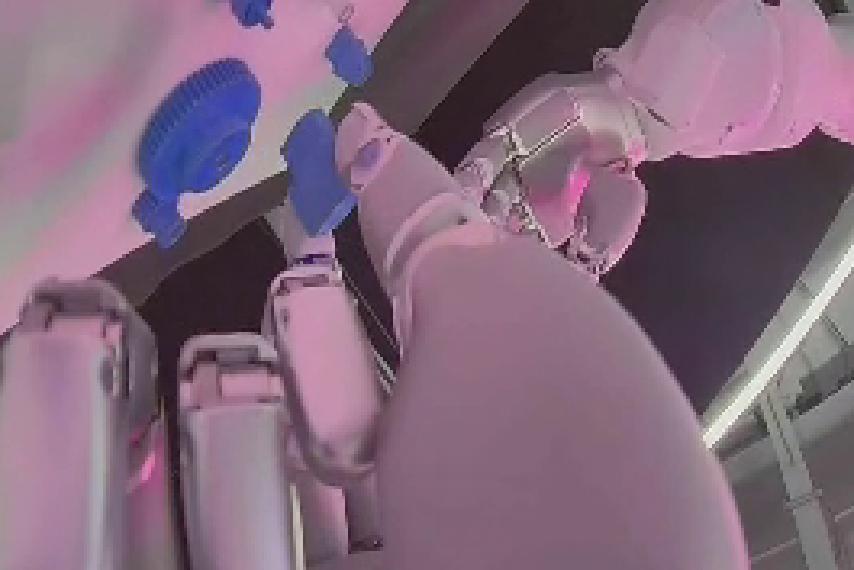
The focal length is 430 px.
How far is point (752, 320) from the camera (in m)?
1.162
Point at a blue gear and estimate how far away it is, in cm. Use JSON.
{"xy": [194, 127], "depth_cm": 15.3}
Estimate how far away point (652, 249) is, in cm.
112.4
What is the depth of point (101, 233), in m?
0.168
